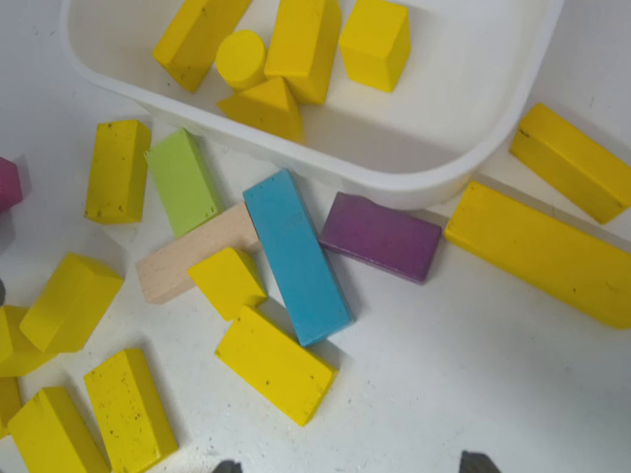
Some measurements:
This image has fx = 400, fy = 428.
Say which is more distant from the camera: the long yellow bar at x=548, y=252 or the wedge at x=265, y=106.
wedge
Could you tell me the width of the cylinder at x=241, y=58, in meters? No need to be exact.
0.03
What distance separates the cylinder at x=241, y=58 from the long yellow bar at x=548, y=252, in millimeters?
188
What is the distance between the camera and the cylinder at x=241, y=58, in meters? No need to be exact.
0.23
